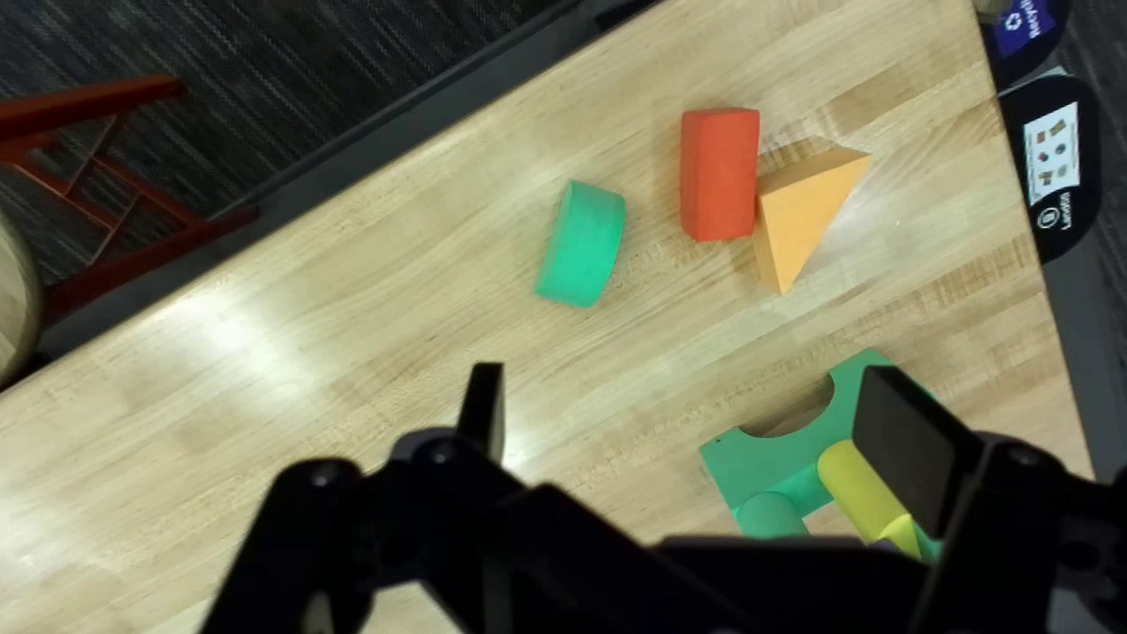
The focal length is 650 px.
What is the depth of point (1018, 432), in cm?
53.9
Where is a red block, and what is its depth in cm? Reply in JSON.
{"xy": [720, 174], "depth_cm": 38.4}
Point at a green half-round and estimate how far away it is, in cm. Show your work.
Pixel: (580, 244)
Edges: (565, 304), (602, 188)
Size in pixels = √((602 - 565)² + (304 - 188)²) = 122 px
True size ≈ 7.7 cm
Depth = focal length · true size / size in pixels = 650 · 7.7 / 122 = 41.0 cm
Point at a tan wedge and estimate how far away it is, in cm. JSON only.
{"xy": [806, 211], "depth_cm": 40.1}
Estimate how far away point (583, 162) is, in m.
0.411
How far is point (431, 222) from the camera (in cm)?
41.4
